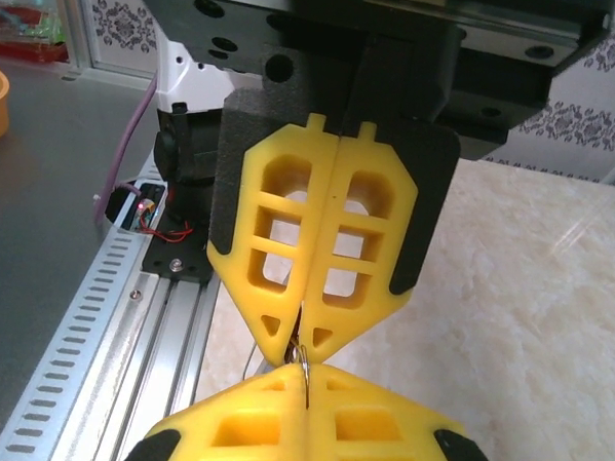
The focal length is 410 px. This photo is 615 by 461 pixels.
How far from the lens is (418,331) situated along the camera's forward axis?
43.0 centimetres

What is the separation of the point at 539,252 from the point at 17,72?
0.813m

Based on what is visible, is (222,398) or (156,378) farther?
(156,378)

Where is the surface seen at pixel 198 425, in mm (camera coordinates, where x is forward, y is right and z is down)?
(66, -18, 32)

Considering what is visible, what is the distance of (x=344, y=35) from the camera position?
3.38 inches

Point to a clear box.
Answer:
(20, 25)

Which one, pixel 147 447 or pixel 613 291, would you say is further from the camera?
pixel 613 291

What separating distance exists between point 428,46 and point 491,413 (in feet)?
1.297

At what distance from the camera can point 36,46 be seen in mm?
633

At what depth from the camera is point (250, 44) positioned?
0.330 ft

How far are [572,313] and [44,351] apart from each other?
57.2 centimetres

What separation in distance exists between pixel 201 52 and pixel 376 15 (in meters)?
0.053

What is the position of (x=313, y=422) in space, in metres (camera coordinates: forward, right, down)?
(0.066, 0.001, 0.032)

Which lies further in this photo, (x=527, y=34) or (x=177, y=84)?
(x=177, y=84)

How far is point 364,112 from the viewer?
0.276ft

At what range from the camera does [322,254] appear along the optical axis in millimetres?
94

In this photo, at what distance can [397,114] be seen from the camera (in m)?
0.084

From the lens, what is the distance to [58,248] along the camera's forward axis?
409 millimetres
